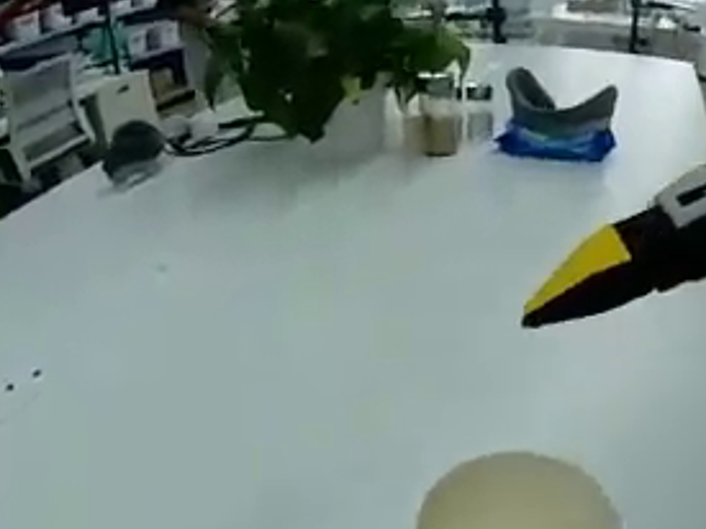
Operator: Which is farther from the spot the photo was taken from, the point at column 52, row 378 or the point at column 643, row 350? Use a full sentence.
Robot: Of the point at column 52, row 378 and the point at column 643, row 350, the more remote from the camera is the point at column 52, row 378.
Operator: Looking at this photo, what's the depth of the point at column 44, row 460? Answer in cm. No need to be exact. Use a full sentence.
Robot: The point at column 44, row 460 has a depth from the camera of 37 cm.
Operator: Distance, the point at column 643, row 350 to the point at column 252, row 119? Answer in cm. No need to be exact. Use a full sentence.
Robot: A string stretched from the point at column 643, row 350 to the point at column 252, row 119 would measure 97 cm.
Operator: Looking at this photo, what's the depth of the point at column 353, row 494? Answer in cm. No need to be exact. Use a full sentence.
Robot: Looking through the camera, the point at column 353, row 494 is about 31 cm away.
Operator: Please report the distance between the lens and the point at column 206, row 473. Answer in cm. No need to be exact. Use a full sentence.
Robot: The camera sees the point at column 206, row 473 at a depth of 34 cm.
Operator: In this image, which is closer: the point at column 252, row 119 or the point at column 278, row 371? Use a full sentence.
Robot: Of the point at column 252, row 119 and the point at column 278, row 371, nearest the camera position is the point at column 278, row 371.
